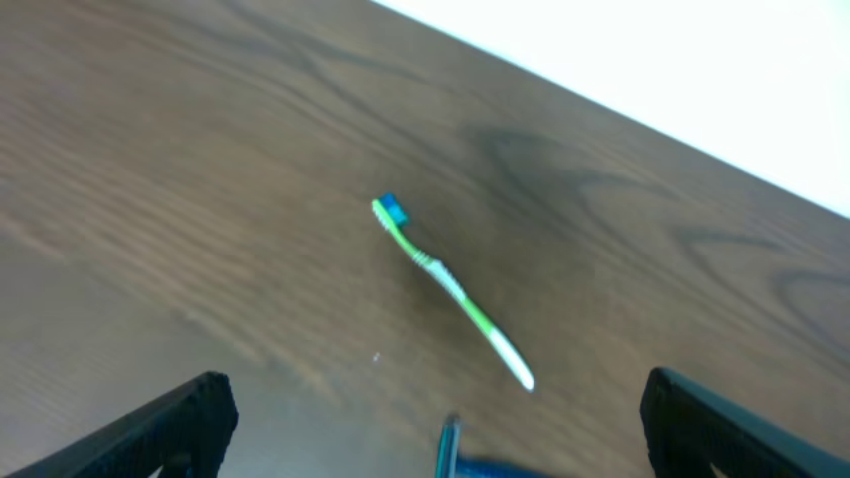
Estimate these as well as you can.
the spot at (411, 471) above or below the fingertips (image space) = below
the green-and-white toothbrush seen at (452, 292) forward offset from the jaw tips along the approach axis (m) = 0.217
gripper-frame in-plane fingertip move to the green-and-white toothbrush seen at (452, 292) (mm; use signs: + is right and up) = [+19, -114]
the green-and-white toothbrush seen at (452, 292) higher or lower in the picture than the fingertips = higher
